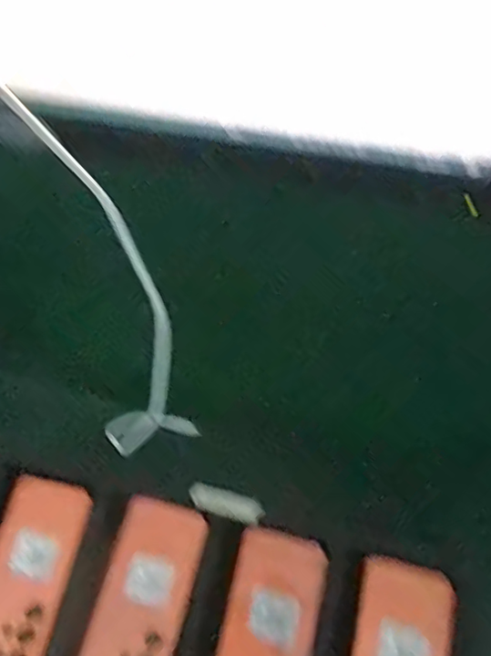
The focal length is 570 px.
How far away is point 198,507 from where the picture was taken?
1.838 ft

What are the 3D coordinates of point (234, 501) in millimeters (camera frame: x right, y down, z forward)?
(-11, 170, 563)

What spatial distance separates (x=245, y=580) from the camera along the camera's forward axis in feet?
1.779

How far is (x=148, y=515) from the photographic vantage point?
1.837 ft

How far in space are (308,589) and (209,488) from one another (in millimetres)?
130

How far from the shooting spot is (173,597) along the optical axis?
1.756 feet

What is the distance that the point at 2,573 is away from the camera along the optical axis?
0.548m

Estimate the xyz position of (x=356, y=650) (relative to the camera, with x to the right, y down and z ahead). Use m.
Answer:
(0.099, 0.288, 0.522)

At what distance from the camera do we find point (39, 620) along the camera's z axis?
542 millimetres

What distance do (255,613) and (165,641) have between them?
85 millimetres

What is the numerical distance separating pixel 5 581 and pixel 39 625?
0.052 meters

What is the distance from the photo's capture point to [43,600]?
0.545m

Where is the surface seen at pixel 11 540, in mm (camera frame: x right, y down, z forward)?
(-230, 208, 557)

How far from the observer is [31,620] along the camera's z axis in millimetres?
541

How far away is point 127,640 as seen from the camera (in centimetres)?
52.2

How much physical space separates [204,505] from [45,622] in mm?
183

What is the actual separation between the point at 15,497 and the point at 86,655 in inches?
6.35

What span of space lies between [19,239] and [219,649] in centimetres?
50.9
